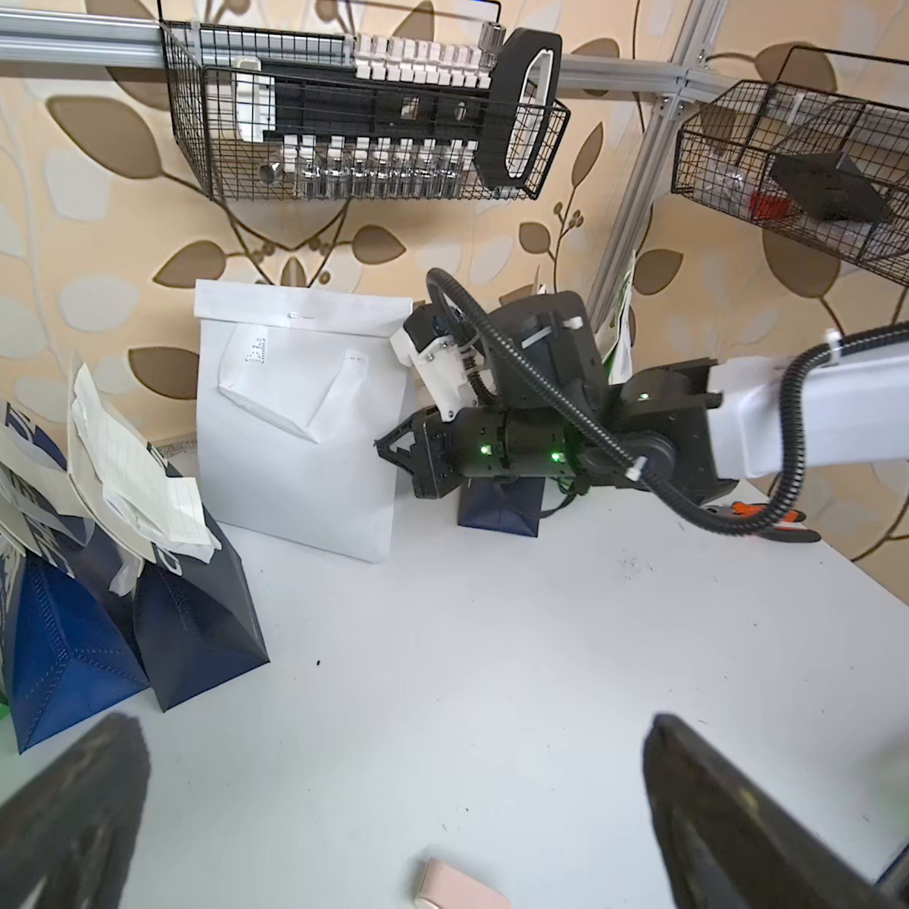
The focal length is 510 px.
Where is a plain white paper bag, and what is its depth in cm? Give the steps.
Location: (298, 473)
Opposite edges: (291, 541), (310, 290)
Size in pixels = √((310 − 291)² + (541 − 290)²) = 252 px
Real size ≈ 26.1 cm
Depth = focal length × real size / size in pixels = 510 × 26.1 / 252 = 52.8 cm
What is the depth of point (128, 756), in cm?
9.1
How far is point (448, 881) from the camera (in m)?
0.375
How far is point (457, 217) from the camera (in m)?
0.727
